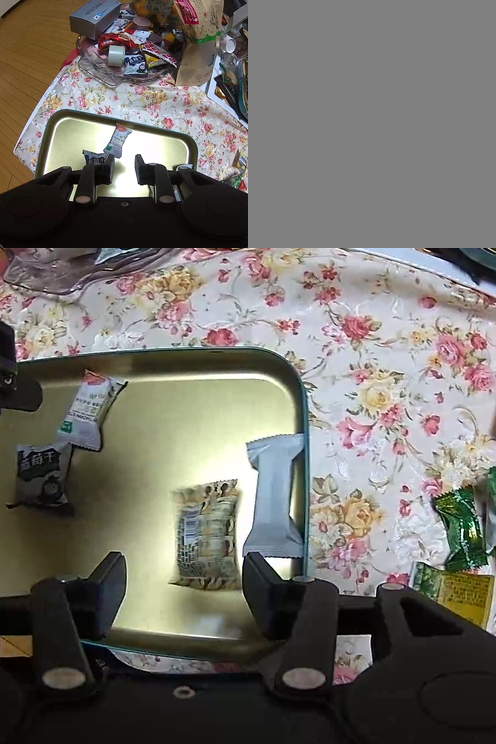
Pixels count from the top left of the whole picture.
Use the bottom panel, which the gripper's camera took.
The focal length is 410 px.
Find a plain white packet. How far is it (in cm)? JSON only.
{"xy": [271, 496], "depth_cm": 25.0}
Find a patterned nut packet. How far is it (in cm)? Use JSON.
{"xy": [207, 533], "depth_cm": 26.7}
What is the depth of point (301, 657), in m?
0.063
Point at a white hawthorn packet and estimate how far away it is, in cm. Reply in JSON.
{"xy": [88, 412], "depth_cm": 30.2}
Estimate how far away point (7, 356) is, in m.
0.127
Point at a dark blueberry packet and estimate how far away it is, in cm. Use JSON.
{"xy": [44, 475], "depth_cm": 29.0}
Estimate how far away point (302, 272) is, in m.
0.279
